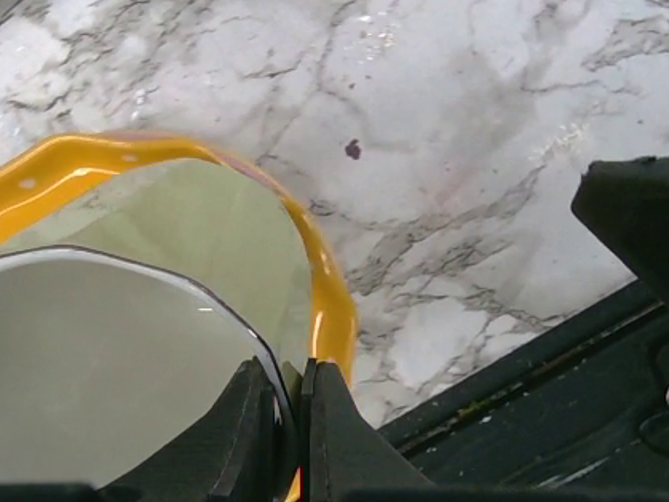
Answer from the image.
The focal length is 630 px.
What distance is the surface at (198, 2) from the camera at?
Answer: around 29.9 cm
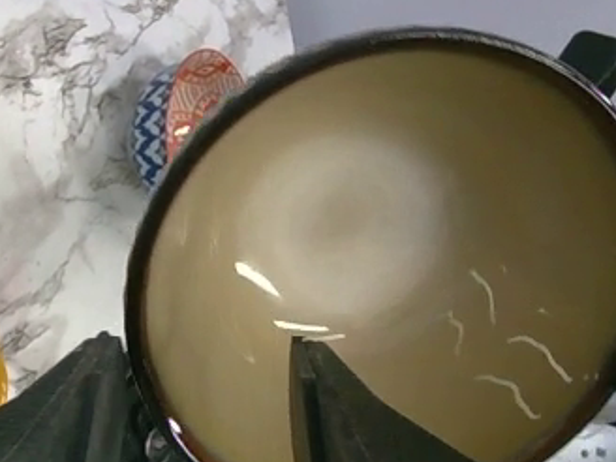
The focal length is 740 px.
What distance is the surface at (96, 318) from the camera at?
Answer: around 46.3 cm
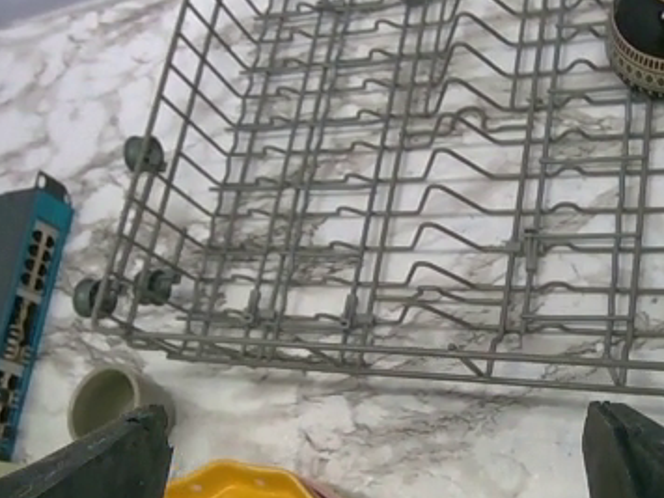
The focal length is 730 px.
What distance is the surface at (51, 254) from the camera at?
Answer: around 70.9 cm
